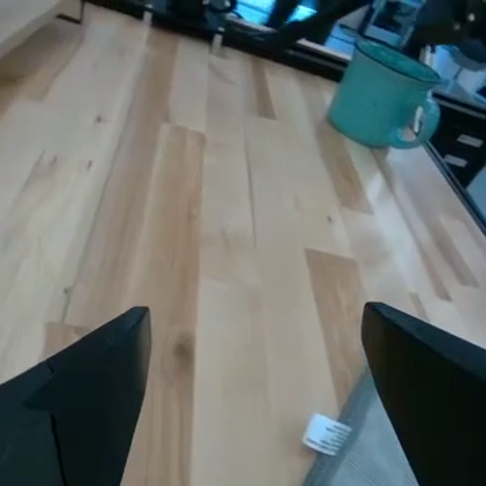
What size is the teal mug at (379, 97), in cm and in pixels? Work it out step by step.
Real span: about 12.8 cm
Edges: (340, 80), (438, 123)
Apparent span = sqrt((438 - 340)^2 + (123 - 80)^2) = 107 px
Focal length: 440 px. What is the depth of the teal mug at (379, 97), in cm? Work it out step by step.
Distance from the camera = focal length * real span / apparent span = 440 * 12.8 / 107 = 52.6 cm
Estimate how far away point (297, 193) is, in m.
0.421
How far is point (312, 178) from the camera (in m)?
0.452
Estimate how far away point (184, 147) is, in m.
0.418
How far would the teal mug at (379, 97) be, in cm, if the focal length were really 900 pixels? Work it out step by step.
Distance from the camera = focal length * real span / apparent span = 900 * 12.8 / 107 = 107.7 cm
